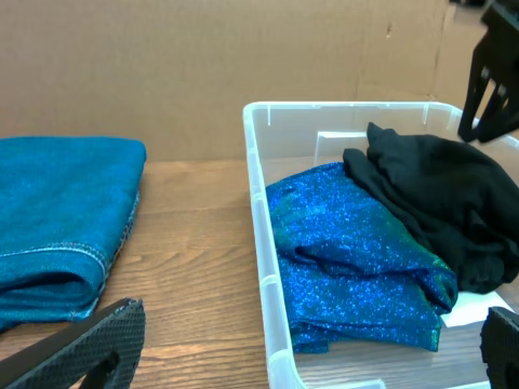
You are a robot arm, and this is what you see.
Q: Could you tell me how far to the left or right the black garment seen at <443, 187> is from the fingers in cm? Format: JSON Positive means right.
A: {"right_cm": 12.8}
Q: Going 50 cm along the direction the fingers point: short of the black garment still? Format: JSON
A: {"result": false}
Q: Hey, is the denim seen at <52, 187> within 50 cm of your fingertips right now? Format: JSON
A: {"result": true}
